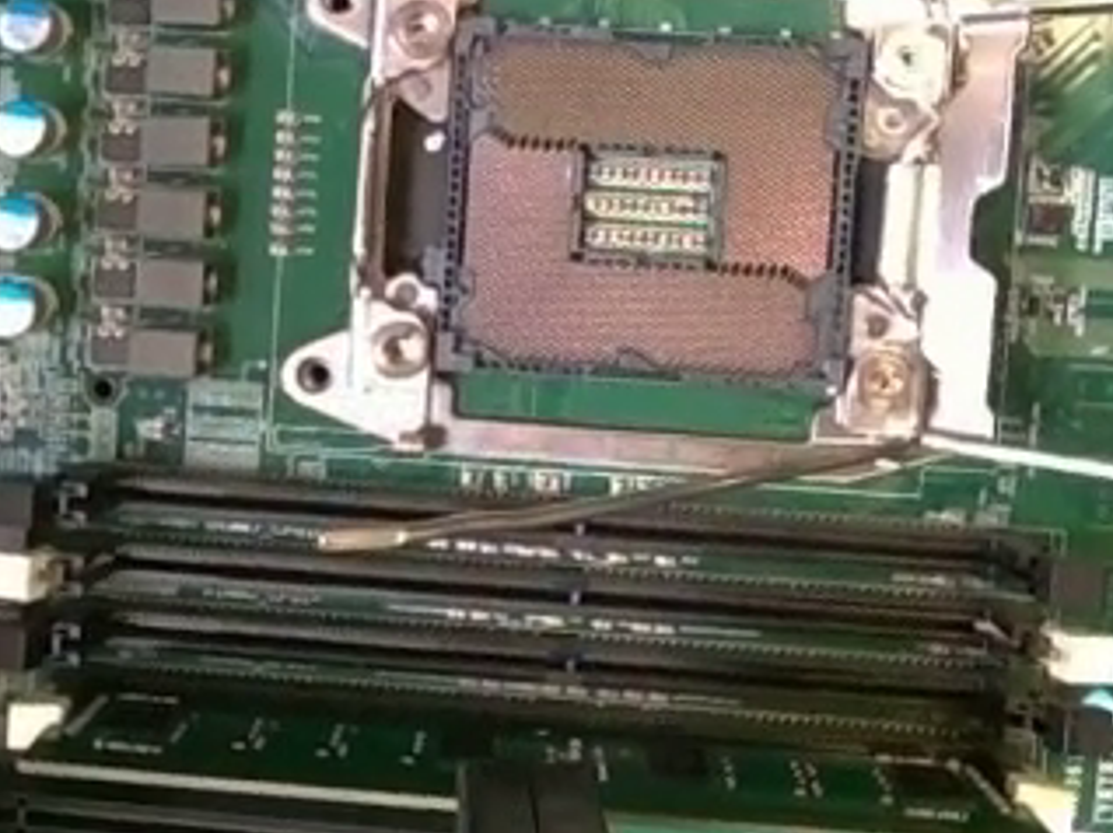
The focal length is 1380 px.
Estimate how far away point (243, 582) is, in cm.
20.5
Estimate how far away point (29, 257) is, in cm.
20.9
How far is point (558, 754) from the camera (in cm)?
20.1
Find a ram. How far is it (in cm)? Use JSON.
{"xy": [817, 761], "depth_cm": 19.5}
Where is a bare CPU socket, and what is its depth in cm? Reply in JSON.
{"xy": [656, 204], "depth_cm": 20.2}
